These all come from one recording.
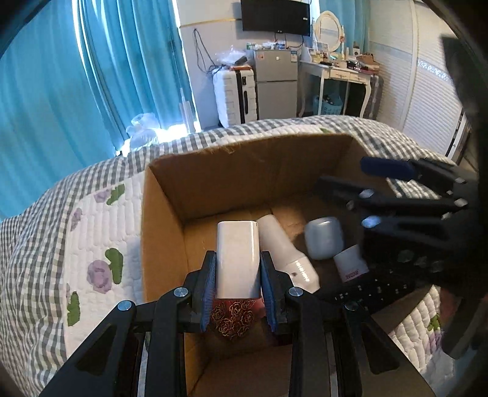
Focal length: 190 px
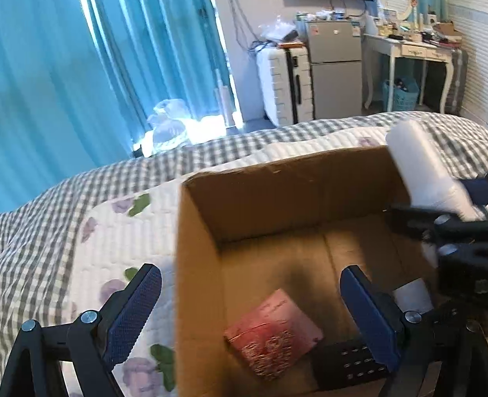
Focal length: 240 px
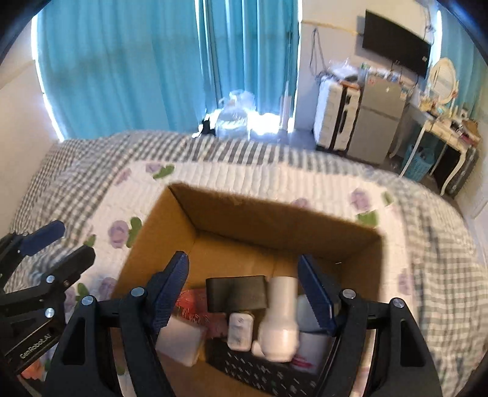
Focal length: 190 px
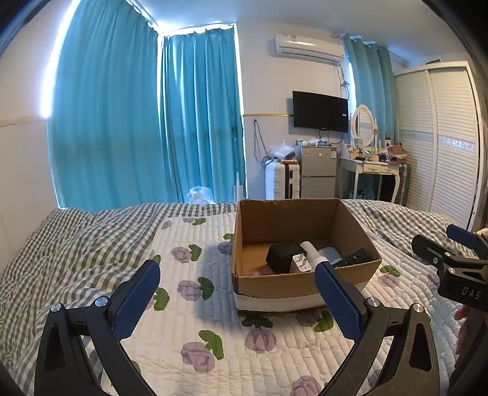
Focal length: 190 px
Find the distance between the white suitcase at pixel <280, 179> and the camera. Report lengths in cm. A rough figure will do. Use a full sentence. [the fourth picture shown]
The distance from the camera to the white suitcase at pixel <280, 179> is 175 cm.

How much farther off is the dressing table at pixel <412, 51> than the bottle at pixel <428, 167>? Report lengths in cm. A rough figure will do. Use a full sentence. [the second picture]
Taking the bottle at pixel <428, 167> as the reference, the dressing table at pixel <412, 51> is farther away by 106 cm.

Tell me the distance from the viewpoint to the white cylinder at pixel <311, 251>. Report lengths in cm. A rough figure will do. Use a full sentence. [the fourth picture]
Relative to the camera, the white cylinder at pixel <311, 251> sits at a depth of 33 cm.

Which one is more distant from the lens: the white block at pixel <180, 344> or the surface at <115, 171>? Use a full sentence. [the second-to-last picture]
For the white block at pixel <180, 344> versus the surface at <115, 171>, the deeper object is the surface at <115, 171>.

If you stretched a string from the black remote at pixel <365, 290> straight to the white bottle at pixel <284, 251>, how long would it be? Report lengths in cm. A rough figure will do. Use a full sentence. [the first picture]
The segment joining the black remote at pixel <365, 290> and the white bottle at pixel <284, 251> has a length of 9 cm.

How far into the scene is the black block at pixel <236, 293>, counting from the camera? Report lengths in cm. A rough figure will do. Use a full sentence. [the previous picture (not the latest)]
Seen from the camera, the black block at pixel <236, 293> lies at a depth of 18 cm.

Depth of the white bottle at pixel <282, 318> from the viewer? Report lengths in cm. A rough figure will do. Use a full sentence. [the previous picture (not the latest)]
Measured from the camera, the white bottle at pixel <282, 318> is 17 cm away.

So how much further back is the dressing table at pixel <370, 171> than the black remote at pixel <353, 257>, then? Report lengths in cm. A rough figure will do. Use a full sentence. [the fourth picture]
The difference in camera distance, the dressing table at pixel <370, 171> minus the black remote at pixel <353, 257>, is 137 cm.

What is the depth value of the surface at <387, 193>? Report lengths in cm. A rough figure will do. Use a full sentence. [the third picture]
The distance between the lens and the surface at <387, 193> is 28 cm.

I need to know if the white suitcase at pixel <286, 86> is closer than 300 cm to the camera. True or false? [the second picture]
True.

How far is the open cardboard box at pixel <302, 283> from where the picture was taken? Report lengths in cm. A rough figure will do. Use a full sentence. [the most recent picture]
The open cardboard box at pixel <302, 283> is at a depth of 21 cm.

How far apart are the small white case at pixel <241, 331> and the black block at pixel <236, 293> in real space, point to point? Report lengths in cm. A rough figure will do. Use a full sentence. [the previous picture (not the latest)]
A string stretched from the small white case at pixel <241, 331> to the black block at pixel <236, 293> would measure 4 cm.

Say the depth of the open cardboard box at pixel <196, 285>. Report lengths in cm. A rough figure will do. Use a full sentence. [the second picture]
Judging by eye, the open cardboard box at pixel <196, 285> is 16 cm from the camera.

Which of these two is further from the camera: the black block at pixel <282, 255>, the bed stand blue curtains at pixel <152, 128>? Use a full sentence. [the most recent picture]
Measured from the camera, the farther of the black block at pixel <282, 255> and the bed stand blue curtains at pixel <152, 128> is the bed stand blue curtains.

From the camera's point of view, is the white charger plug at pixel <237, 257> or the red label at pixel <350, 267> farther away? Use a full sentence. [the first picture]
Of the red label at pixel <350, 267> and the white charger plug at pixel <237, 257>, the one sitting further away is the red label.

